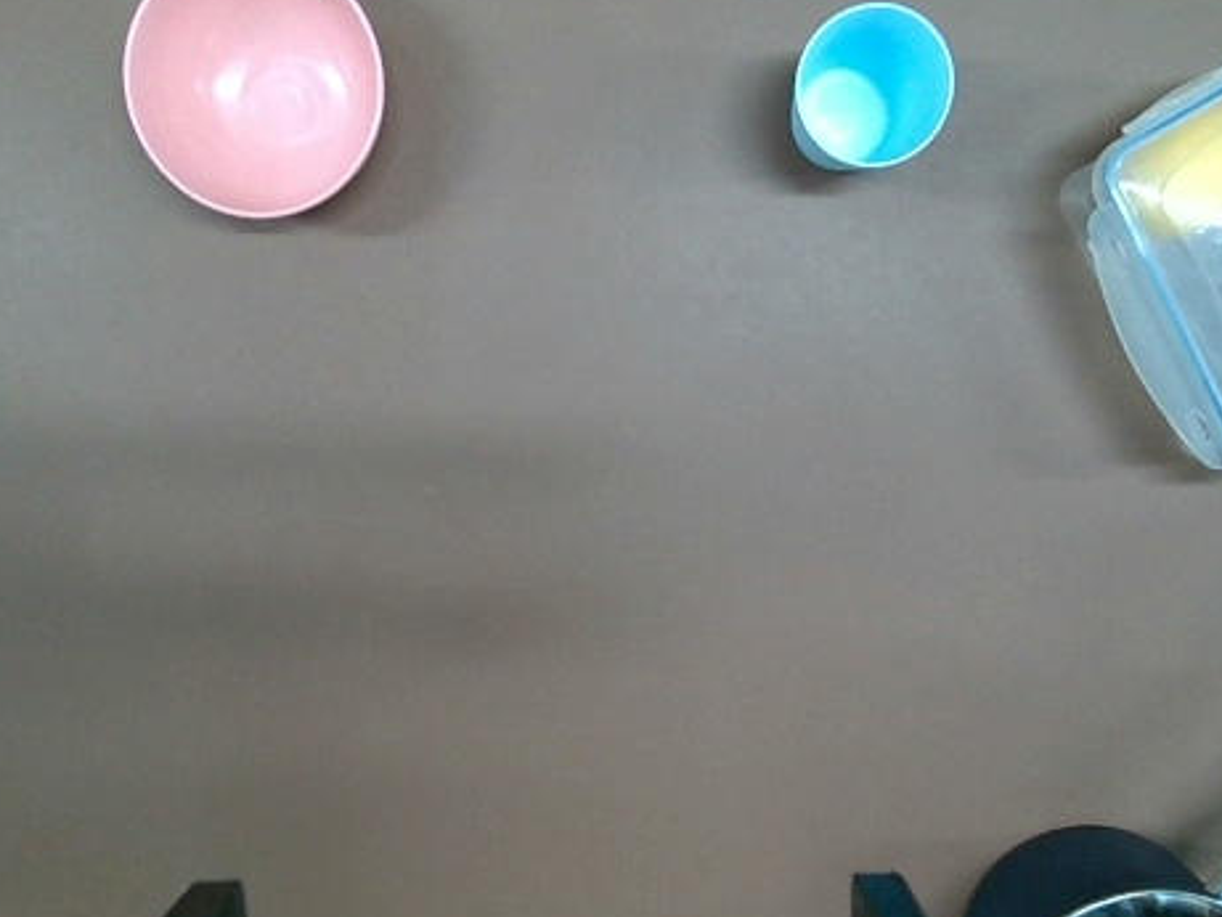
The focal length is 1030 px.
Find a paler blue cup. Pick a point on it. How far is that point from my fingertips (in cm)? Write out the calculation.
Where the fingertips would meet: pixel (553, 889), depth ~ 16.4 cm
Paler blue cup: pixel (876, 75), depth ~ 55.1 cm
Ahead = object depth - fingertip depth = 55.1 - 16.4 = 38.7 cm
Right of the fingertips ~ 14.8 cm
Down from the fingertips ~ -29.7 cm
Total distance = sqrt(ahead**2 + right**2 + down**2) = sqrt(38.7**2 + 14.8**2 + (-29.7)**2) = 51.0 cm
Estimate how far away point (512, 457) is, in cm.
60.5
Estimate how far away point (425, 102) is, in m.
0.57
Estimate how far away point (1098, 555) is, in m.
0.61
